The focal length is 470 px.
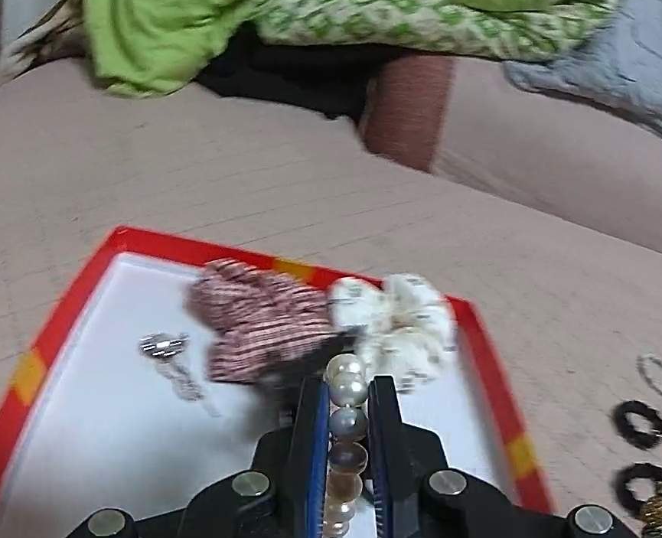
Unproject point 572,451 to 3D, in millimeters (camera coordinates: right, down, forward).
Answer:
(166, 126, 277)

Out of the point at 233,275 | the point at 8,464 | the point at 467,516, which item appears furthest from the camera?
the point at 233,275

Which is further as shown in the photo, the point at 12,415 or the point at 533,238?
the point at 533,238

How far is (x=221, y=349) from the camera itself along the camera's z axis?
24.5cm

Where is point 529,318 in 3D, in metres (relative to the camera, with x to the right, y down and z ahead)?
(0.178, 0.045, 0.396)

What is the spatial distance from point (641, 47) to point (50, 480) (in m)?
0.884

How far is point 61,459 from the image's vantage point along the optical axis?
180 millimetres

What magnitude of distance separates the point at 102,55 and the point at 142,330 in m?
0.453

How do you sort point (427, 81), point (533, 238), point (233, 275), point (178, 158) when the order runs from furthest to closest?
point (427, 81), point (533, 238), point (178, 158), point (233, 275)

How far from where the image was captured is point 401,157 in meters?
0.656

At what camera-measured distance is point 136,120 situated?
503 millimetres

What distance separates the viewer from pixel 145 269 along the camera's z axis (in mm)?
307

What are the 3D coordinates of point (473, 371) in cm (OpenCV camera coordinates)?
(9.7, 7.0, 30.6)

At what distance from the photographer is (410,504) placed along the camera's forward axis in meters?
0.072

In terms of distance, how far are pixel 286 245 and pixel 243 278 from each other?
0.111m

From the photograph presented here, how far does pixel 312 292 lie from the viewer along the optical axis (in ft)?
0.931

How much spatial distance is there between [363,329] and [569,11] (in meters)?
0.621

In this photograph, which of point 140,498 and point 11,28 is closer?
point 140,498

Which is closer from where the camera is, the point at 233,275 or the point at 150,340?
the point at 150,340

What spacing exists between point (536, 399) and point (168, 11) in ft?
1.956

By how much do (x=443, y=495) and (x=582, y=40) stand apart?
2.439 feet

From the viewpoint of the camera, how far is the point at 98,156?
0.425m

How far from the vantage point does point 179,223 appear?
372 mm
